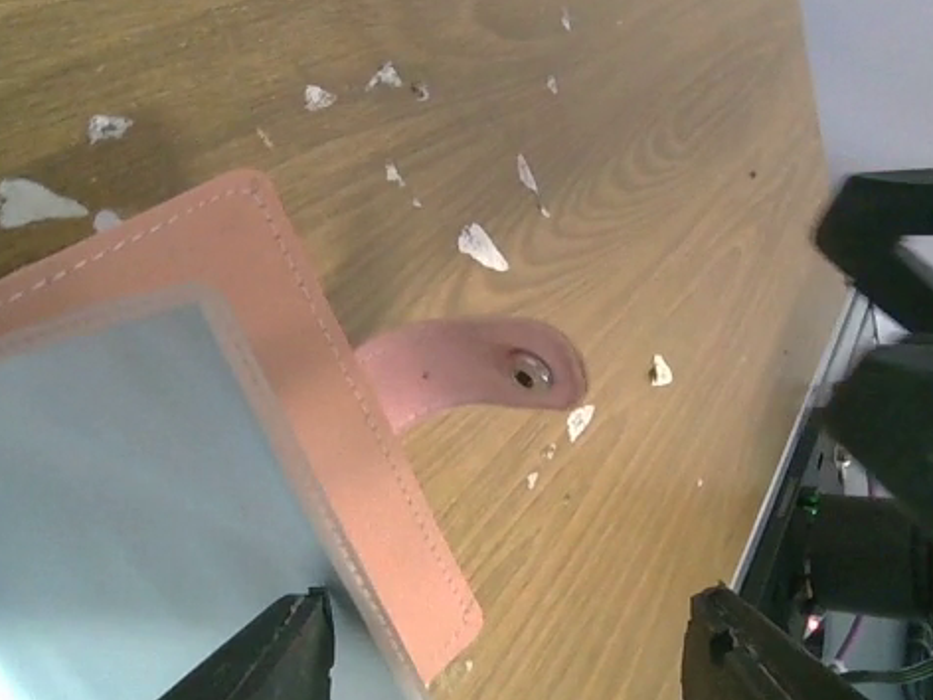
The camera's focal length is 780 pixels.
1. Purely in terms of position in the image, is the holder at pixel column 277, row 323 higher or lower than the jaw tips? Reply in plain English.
The holder at pixel column 277, row 323 is higher in the image.
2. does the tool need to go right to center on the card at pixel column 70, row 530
No
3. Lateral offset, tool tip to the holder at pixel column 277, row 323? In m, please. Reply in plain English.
Approximately 0.037 m left.
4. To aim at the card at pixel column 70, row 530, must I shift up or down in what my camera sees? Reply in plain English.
Up, in the image.
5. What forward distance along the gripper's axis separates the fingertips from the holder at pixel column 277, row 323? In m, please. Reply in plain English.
0.045 m in the pointing direction.
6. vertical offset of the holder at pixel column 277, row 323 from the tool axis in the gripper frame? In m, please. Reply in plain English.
Target offset 0.023 m up.
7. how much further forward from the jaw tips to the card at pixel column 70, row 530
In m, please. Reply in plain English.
Around 0.007 m to go.
